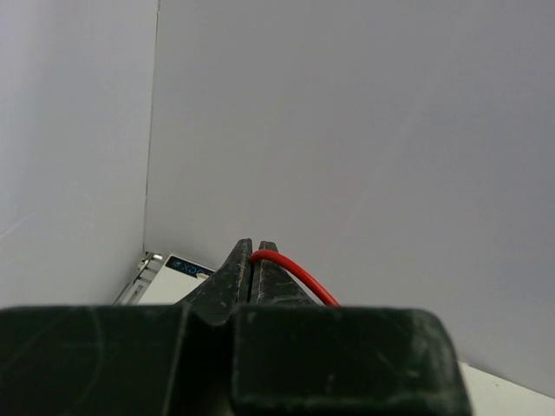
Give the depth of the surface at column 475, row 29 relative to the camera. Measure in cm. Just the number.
40.5

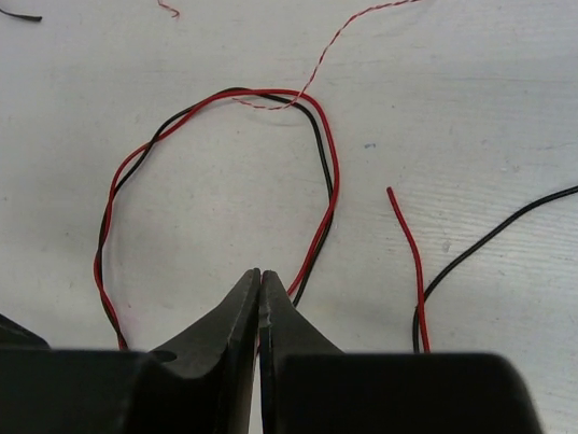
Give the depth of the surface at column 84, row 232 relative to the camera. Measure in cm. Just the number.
35.4

